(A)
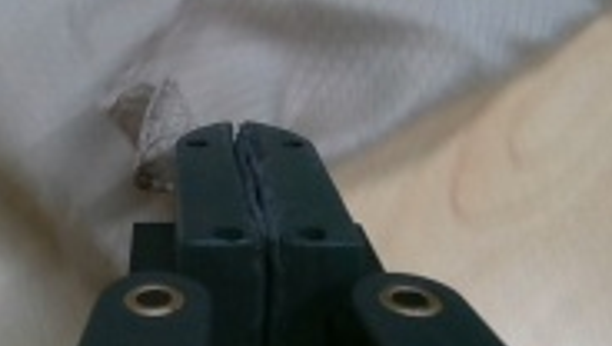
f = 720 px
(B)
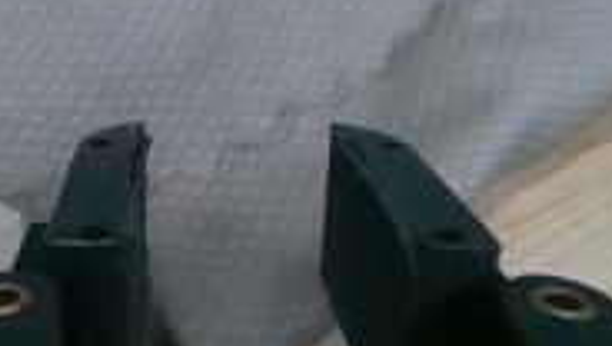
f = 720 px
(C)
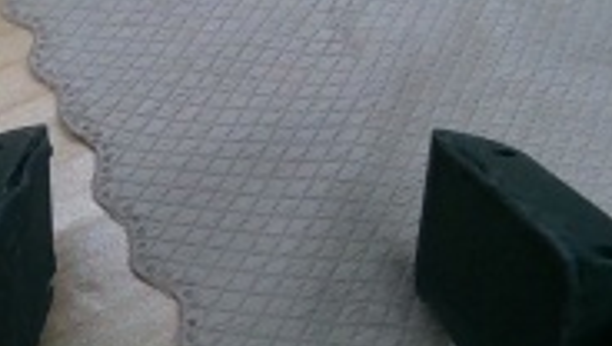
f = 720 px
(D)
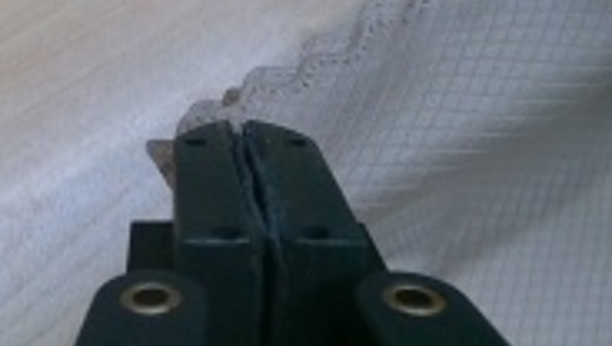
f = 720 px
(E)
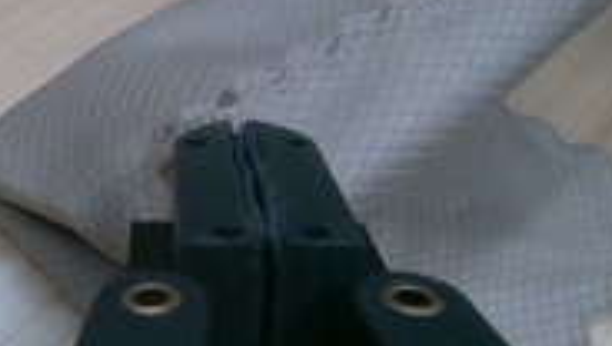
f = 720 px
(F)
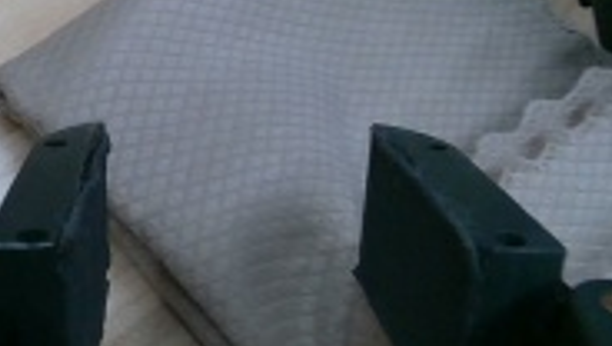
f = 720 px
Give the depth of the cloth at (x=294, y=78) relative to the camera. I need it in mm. 139mm.
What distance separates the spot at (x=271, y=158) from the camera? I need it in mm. 117mm.
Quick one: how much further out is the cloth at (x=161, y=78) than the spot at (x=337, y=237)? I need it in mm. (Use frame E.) 44mm.
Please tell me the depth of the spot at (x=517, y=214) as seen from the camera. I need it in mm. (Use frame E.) 192mm.
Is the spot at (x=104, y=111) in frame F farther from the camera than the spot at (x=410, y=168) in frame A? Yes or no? No.
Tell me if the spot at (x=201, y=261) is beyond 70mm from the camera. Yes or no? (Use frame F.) Yes.
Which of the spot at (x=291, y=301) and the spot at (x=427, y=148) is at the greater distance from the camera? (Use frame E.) The spot at (x=427, y=148).
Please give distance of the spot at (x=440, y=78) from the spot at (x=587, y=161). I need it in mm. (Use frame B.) 31mm.
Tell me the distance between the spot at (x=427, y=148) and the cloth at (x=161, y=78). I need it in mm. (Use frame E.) 46mm.
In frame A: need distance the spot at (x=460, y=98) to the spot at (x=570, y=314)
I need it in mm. 50mm.
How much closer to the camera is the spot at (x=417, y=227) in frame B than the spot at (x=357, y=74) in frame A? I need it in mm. 73mm.
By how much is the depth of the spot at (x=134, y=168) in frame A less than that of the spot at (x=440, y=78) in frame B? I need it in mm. 24mm.
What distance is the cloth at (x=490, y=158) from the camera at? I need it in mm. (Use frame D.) 155mm.
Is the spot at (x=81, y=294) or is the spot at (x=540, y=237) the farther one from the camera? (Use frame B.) The spot at (x=540, y=237).
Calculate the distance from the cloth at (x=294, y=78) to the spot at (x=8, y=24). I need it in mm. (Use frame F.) 63mm.
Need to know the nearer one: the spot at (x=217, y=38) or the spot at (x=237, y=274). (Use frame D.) The spot at (x=237, y=274).
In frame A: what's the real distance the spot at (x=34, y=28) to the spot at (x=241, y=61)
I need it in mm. 47mm.
